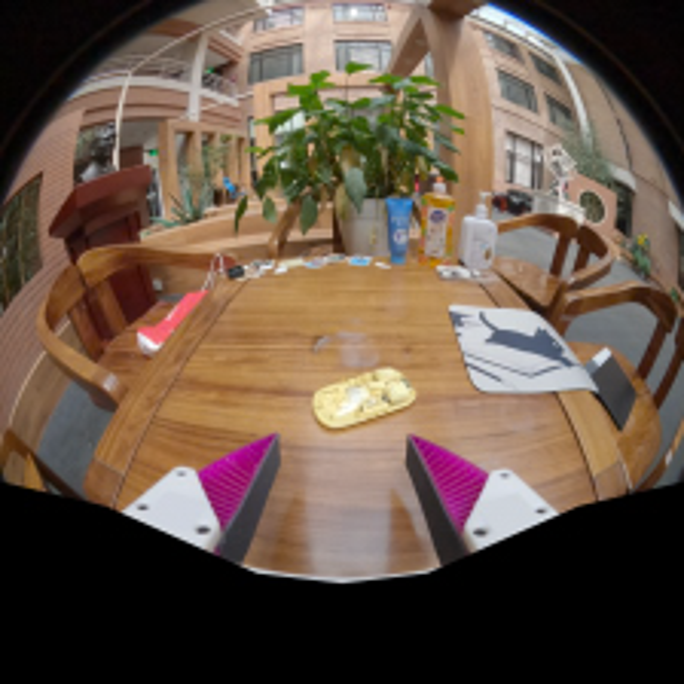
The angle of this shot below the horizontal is 37°.
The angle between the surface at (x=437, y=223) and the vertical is 0°.
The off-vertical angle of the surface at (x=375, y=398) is 72°.
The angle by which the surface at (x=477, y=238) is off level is 89°.
